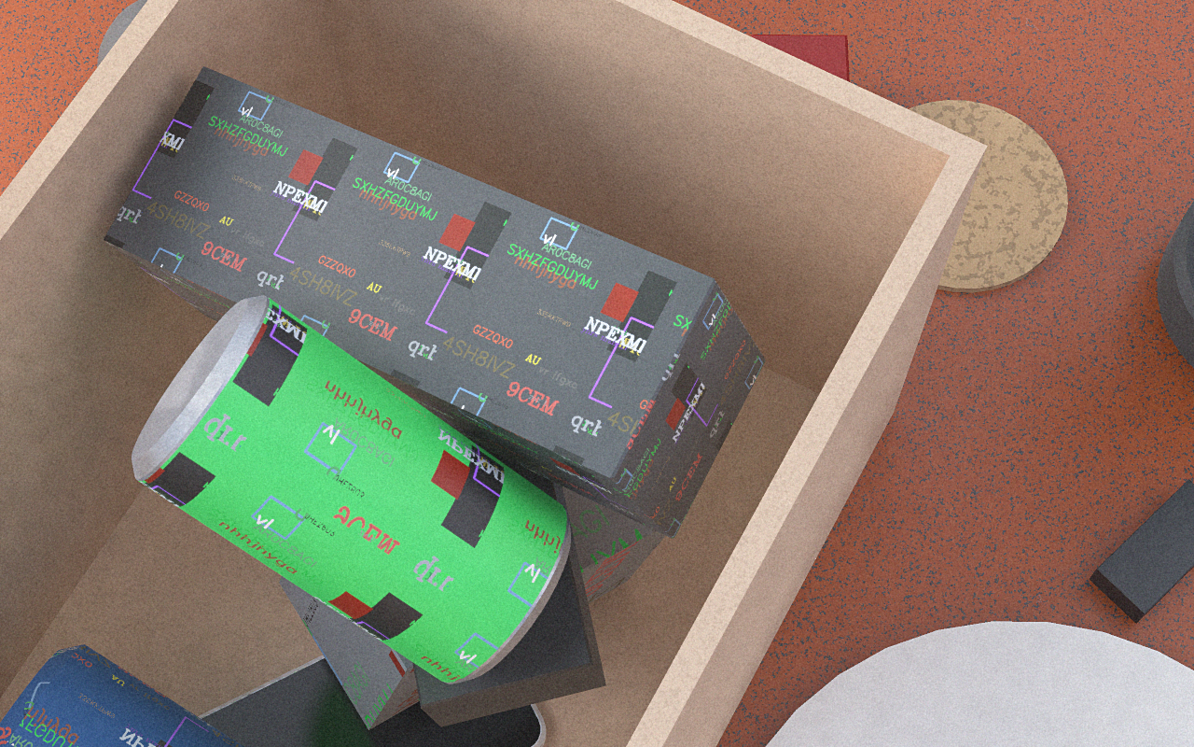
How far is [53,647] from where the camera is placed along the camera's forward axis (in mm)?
797

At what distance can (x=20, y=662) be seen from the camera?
790mm

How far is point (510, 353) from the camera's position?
612mm

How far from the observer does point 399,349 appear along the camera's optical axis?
0.623 m

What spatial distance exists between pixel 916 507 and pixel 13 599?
0.353 m

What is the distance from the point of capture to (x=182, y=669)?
0.793 meters

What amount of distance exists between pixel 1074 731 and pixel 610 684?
0.178m

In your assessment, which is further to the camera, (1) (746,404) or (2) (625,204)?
(1) (746,404)

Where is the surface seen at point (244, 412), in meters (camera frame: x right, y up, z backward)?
(-0.099, -0.011, -0.575)

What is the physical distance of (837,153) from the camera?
669 millimetres

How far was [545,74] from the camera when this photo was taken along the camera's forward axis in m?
0.725

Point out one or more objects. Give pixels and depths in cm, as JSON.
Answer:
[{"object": "can", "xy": [354, 492], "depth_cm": 58.7}, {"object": "box", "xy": [451, 294], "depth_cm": 62.4}]

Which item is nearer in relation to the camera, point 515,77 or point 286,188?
point 286,188

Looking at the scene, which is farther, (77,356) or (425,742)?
(425,742)

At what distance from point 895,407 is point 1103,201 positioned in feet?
0.453

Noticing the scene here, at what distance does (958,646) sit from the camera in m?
0.785

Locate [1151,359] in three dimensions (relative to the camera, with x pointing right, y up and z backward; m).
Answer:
(0.231, 0.006, -0.848)

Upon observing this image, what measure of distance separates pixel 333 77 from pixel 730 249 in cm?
17.5
